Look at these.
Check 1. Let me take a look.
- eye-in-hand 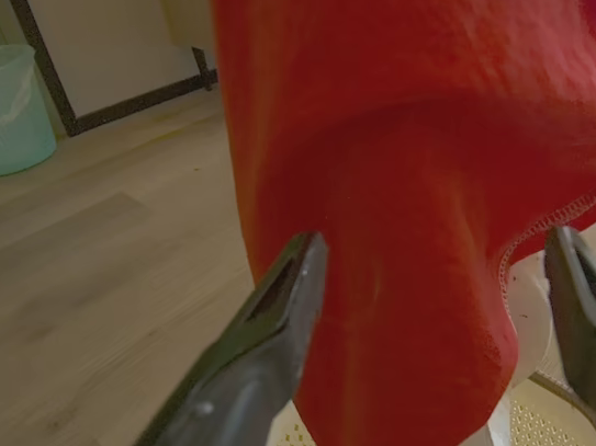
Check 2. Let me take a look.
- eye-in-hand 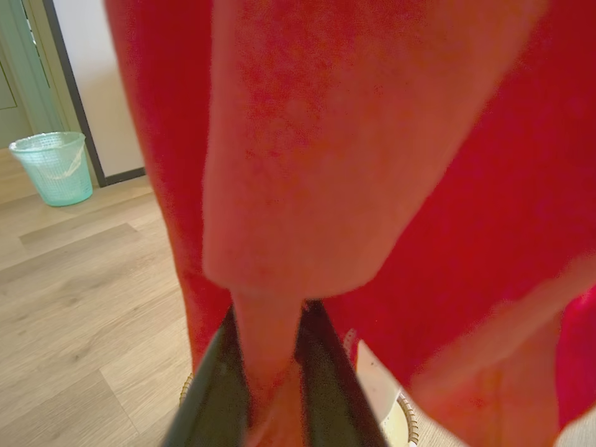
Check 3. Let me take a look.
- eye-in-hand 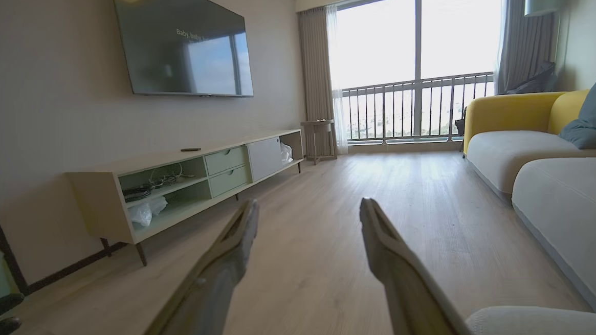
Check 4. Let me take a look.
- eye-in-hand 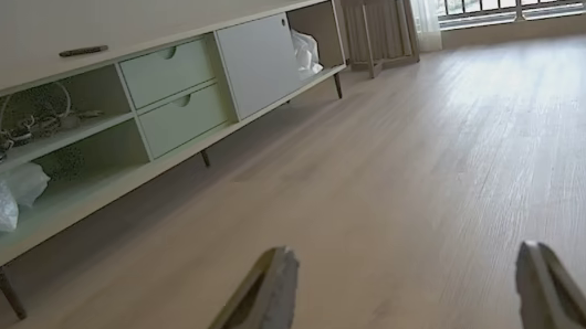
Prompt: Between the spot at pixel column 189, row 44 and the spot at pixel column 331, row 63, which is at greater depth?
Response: Given the spot at pixel column 189, row 44 and the spot at pixel column 331, row 63, the farther one from the lens is the spot at pixel column 331, row 63.

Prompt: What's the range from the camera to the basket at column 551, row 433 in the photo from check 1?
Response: The basket at column 551, row 433 in the photo from check 1 has a depth from the camera of 45.5 cm.

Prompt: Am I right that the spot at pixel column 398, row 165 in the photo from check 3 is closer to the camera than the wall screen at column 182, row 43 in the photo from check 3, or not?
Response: nope

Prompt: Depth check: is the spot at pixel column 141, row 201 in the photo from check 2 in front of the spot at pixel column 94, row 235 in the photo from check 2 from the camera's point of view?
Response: nope

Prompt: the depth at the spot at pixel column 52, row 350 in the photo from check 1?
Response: The spot at pixel column 52, row 350 in the photo from check 1 is at a depth of 89.1 cm.

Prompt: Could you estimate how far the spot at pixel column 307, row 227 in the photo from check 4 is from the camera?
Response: Along the camera's viewing axis, the spot at pixel column 307, row 227 in the photo from check 4 is 142.4 cm out.

